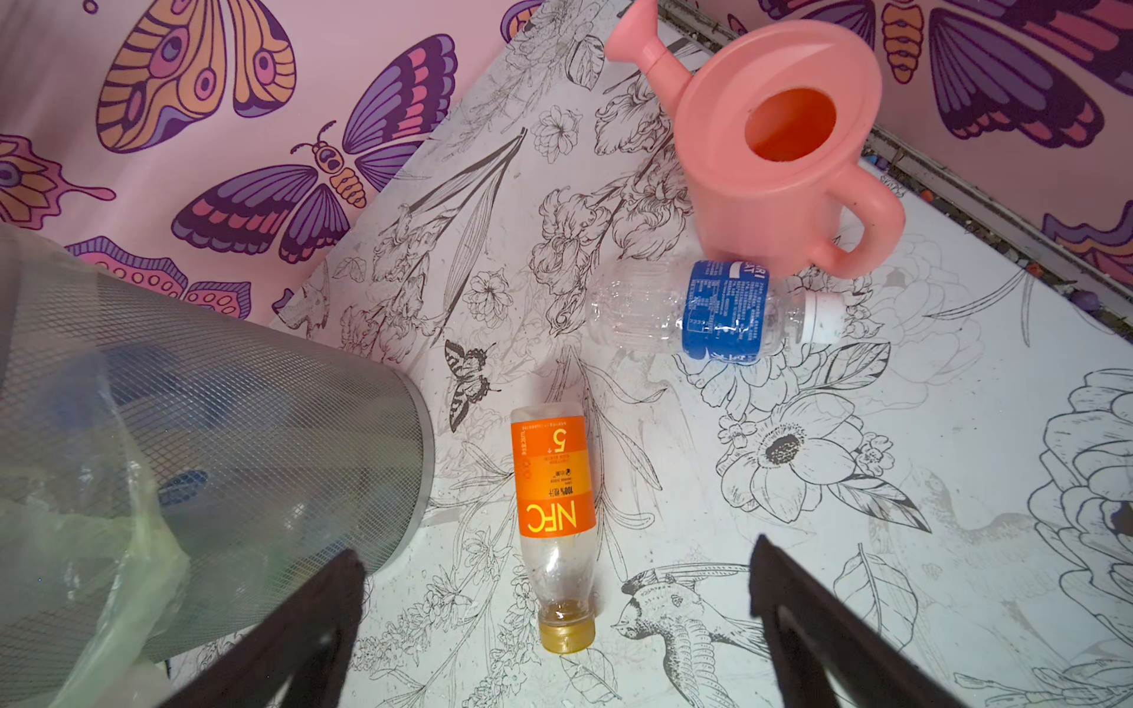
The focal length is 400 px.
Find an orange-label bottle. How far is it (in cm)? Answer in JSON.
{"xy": [549, 443], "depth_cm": 28.7}
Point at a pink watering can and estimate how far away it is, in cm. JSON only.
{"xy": [773, 114], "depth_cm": 21.3}
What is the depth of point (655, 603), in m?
0.290
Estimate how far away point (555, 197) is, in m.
0.406
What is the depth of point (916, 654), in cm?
22.5
